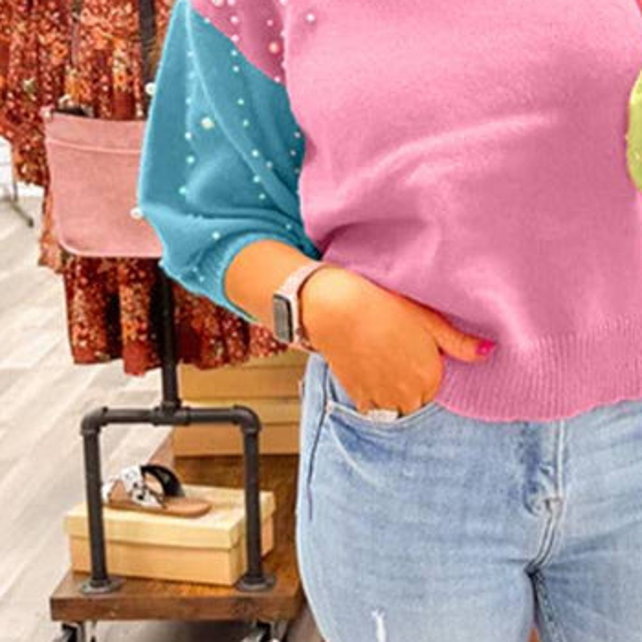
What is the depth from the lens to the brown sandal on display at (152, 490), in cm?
285.9
